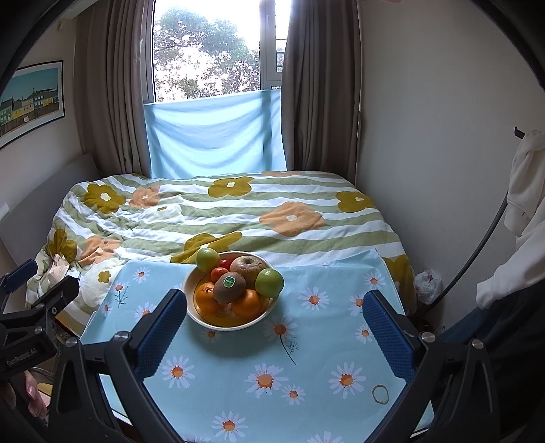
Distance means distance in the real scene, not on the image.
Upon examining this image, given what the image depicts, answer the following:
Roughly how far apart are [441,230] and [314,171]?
3.142 ft

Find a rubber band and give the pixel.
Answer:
(380,394)

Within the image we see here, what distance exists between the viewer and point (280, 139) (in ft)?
4.98

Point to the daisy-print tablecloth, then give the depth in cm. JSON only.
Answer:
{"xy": [306, 344], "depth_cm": 33.3}

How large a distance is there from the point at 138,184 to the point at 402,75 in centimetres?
182.0

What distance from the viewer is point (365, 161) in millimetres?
1297

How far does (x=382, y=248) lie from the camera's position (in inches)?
29.13

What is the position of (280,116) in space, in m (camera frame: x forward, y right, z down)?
(1.337, 0.053, -0.830)

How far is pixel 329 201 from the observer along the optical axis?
1084 millimetres

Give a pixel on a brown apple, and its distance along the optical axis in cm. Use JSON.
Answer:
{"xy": [248, 266], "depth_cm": 39.5}

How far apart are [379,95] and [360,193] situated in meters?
0.64

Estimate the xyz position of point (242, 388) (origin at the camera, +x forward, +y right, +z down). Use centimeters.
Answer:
(26.7, -5.0, 25.1)

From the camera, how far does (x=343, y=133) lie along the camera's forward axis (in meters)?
1.36

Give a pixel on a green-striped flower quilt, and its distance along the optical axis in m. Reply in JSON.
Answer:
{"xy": [238, 211], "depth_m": 1.018}

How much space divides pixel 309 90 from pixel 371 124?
47.8 centimetres

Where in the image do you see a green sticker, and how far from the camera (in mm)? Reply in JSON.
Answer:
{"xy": [229, 281], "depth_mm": 352}

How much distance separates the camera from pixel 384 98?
2.987 ft

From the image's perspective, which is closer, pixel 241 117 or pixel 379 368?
pixel 379 368

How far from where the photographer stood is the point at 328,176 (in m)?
1.37

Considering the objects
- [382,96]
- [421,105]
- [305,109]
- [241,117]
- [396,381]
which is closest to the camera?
[396,381]

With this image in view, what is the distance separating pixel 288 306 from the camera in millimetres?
401

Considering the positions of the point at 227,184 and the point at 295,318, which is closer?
the point at 295,318

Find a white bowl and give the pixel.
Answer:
[191,315]
